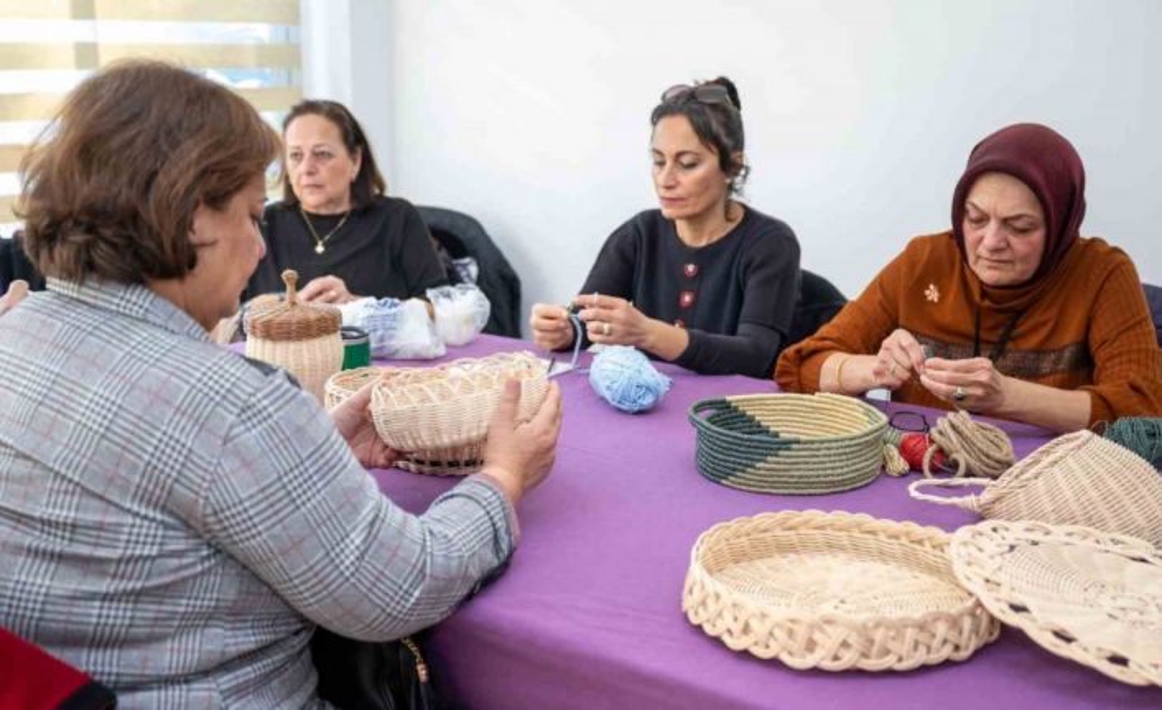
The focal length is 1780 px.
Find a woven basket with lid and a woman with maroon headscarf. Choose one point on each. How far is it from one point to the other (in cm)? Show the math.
Woven basket with lid: pixel (297, 336), depth ≈ 276.4 cm
Woman with maroon headscarf: pixel (999, 305), depth ≈ 300.0 cm
Gap in the image plane ≈ 114.7 cm
Depth gap = 300.0 − 276.4 = 23.6 cm
Straight-line distance = √(gap in the image plane² + depth gap²) = √(114.7² + 23.6²) = 117.1 cm
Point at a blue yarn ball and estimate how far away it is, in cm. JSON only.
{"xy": [627, 379], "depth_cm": 281.0}
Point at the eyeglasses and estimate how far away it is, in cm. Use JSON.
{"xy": [697, 94], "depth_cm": 349.0}
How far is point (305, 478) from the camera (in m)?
2.034
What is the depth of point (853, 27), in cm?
415.8
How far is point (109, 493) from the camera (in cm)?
201.6
